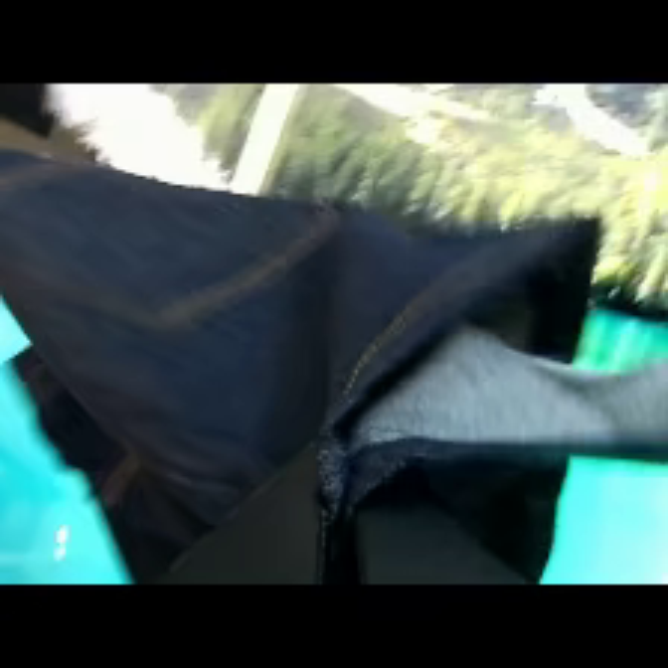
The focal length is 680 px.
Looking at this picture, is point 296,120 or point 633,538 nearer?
point 633,538

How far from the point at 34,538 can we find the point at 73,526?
0.146 ft

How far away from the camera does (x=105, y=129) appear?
61.8 centimetres

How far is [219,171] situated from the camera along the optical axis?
52.9cm

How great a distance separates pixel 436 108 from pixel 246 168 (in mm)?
150

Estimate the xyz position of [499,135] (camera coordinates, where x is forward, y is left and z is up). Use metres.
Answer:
(0.407, -0.125, 0.140)

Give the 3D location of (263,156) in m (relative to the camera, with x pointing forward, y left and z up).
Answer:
(0.508, 0.019, 0.159)

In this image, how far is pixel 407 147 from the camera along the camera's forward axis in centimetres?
44.1

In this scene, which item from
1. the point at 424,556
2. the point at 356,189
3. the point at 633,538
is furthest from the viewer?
the point at 356,189

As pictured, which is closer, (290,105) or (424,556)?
(424,556)

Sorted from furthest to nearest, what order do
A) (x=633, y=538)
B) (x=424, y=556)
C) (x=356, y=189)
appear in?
(x=356, y=189)
(x=633, y=538)
(x=424, y=556)

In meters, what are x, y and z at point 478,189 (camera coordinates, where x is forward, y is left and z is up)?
(0.408, -0.113, 0.108)

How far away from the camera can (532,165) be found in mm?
393

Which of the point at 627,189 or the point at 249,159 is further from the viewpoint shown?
the point at 249,159

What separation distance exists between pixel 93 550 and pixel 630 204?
0.438 metres

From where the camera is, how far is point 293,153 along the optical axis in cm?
49.3

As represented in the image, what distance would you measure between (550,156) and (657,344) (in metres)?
0.124

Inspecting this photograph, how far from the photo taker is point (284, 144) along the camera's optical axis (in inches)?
19.62

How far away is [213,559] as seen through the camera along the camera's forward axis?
0.360 ft

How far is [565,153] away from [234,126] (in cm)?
25.5

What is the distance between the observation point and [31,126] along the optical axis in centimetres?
66.8

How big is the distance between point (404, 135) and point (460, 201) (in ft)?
0.217

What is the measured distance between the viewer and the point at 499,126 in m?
0.408
